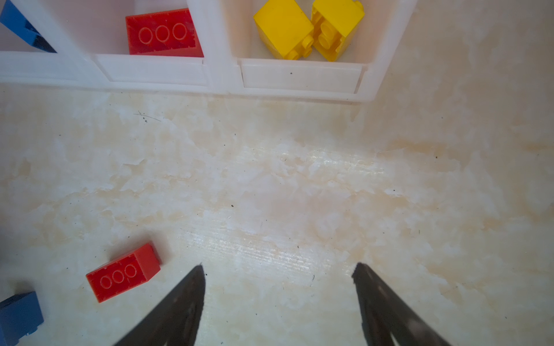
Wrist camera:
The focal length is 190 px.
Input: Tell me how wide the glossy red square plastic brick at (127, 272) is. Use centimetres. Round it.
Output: Approx. 3 cm
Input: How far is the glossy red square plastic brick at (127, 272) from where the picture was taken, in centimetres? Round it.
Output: Approx. 20 cm
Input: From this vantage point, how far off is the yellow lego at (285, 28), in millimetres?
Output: Approx. 152 mm
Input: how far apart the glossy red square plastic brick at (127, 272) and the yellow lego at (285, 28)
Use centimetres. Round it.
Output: Approx. 26 cm
